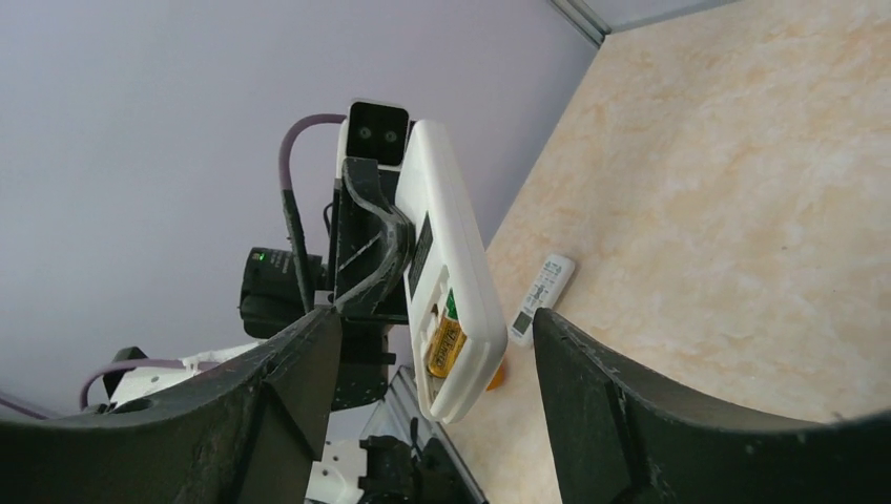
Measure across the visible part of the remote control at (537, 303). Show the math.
Real size ≈ 13.1 cm
Opposite edges: (515, 343), (564, 257)
Size in pixels = √((564 - 515)² + (343 - 257)²) = 99 px
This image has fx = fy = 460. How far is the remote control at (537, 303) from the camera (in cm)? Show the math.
Distance from the camera = focal length × real size / size in pixels = 460 × 13.1 / 99 = 60.9 cm
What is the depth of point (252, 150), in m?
0.69
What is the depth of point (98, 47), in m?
0.59
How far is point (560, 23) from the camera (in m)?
0.82
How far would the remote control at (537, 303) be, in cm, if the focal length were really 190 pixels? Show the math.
Distance from the camera = focal length × real size / size in pixels = 190 × 13.1 / 99 = 25.1 cm
